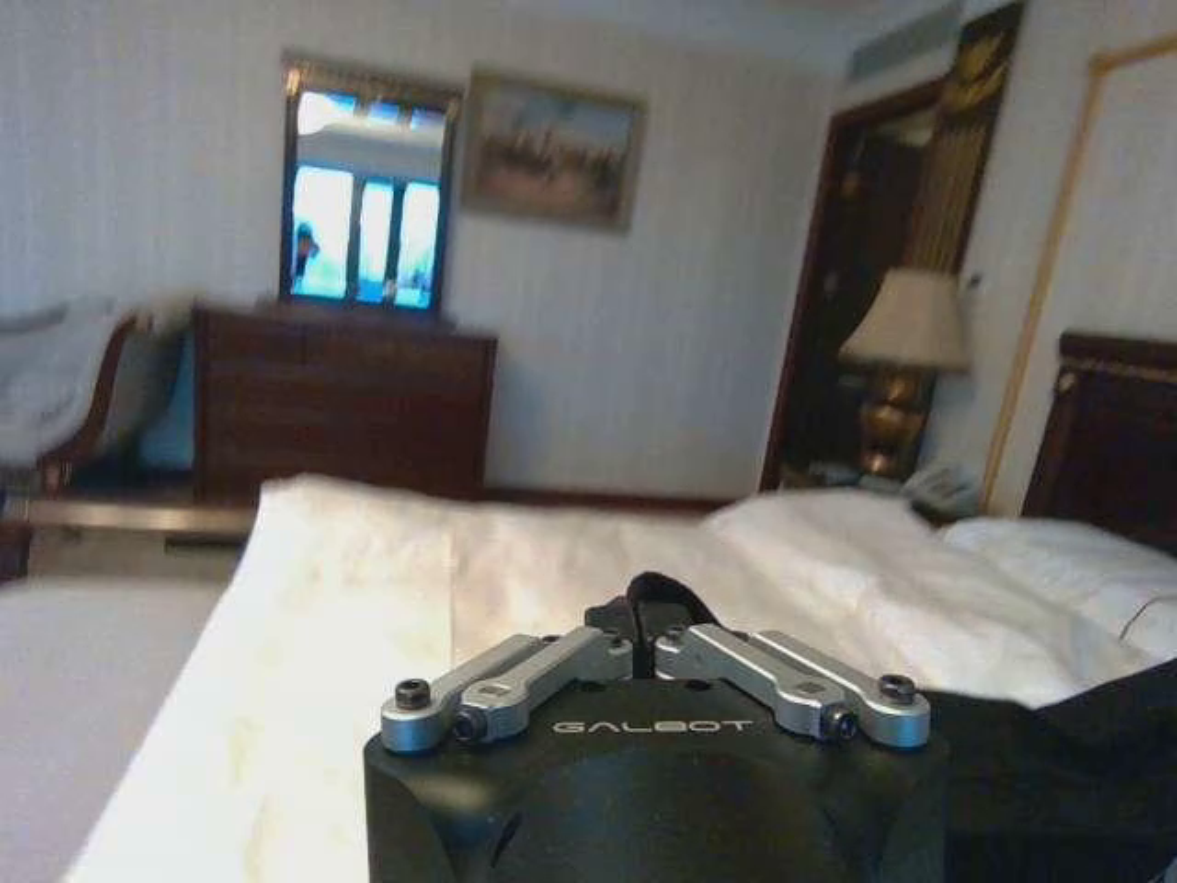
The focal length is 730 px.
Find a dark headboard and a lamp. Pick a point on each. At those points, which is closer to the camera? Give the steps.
Dark headboard: at (1106, 473), depth ≈ 199.6 cm
Lamp: at (909, 335), depth ≈ 241.0 cm
Depths: 199.6 < 241.0
Closer: dark headboard
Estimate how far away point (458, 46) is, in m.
3.119
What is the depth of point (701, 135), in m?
3.461
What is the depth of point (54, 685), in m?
1.080
